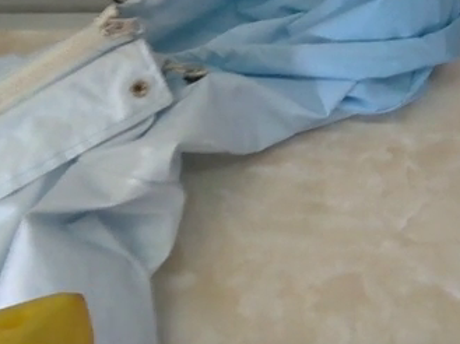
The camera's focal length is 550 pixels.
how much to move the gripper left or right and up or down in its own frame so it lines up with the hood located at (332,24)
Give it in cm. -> The gripper should go 2.9 cm to the right and 3.6 cm down.
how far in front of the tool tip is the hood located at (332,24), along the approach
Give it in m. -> Roughly 0.295 m.
